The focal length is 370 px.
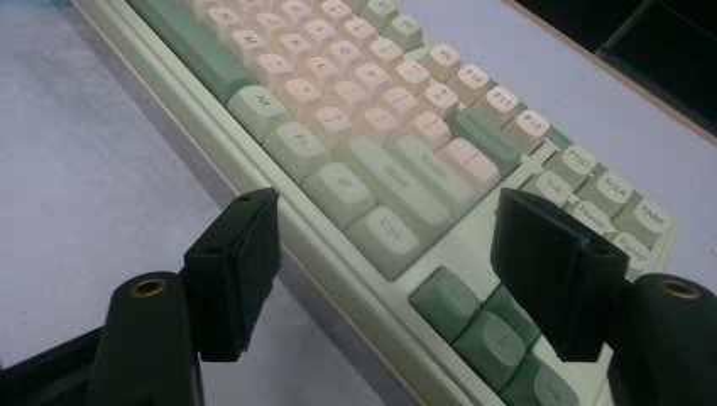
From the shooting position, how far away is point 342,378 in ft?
0.39

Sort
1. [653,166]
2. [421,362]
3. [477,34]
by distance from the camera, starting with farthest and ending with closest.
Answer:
[477,34] → [653,166] → [421,362]

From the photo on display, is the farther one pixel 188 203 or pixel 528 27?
pixel 528 27

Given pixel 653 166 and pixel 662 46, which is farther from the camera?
pixel 662 46

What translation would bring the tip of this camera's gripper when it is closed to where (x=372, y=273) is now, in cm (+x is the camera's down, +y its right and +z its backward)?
(1.6, -0.4, -0.8)

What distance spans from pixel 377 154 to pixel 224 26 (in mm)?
93

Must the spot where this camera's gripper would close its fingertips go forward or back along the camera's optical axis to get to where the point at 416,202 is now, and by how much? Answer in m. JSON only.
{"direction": "forward", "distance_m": 0.021}

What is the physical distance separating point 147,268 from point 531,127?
0.562 ft

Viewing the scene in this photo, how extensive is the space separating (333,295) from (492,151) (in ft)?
0.31

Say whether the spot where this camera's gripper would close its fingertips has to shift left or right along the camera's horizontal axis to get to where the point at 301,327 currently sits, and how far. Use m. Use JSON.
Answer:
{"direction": "left", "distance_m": 0.028}

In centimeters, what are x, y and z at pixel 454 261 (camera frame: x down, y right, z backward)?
(2.1, 3.4, -13.1)

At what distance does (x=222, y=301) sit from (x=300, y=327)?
0.06 m

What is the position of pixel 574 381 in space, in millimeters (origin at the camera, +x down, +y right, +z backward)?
(54, 66, -111)

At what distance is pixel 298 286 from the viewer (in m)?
0.13

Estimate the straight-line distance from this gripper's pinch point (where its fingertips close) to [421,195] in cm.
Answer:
2.9

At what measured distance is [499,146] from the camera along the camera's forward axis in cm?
16.3

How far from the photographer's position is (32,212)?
0.393ft

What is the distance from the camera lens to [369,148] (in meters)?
0.14

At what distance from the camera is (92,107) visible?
0.15m

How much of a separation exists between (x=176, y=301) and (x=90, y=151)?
110 millimetres

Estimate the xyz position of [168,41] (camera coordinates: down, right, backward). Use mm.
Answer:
(-70, -82, -157)

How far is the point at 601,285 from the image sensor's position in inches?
2.63

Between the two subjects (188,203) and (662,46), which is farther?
(662,46)

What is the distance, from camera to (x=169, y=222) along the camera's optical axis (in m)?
0.13

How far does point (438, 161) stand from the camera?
0.493ft

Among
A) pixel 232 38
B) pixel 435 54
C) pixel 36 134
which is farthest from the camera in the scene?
pixel 435 54
